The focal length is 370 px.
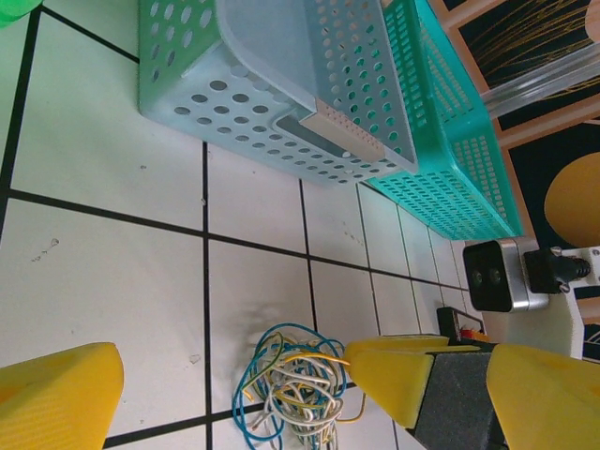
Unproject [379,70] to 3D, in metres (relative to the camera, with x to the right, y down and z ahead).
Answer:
(0.074, -0.144, 0.340)

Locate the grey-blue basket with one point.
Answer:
(282,84)

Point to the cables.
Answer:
(290,384)

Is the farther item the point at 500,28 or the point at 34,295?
the point at 500,28

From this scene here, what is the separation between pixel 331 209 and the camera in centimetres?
34.5

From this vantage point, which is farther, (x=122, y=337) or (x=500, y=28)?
(x=500, y=28)

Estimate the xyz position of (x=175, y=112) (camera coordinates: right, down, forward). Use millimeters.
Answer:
(-67, -63, 203)

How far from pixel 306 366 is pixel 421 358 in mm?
85

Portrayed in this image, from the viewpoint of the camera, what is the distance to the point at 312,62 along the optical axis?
0.39 meters

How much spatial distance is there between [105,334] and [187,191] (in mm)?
92

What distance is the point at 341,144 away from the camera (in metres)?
0.23

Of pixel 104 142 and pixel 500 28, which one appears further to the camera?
pixel 500 28

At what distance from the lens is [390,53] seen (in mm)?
338

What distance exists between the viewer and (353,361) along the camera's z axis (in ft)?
0.61

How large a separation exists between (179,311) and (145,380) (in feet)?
0.12

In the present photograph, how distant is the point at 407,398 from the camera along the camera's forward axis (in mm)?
163

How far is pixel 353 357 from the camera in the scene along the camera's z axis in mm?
187

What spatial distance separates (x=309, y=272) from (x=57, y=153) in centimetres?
18.6

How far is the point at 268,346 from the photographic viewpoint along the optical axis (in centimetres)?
23.2
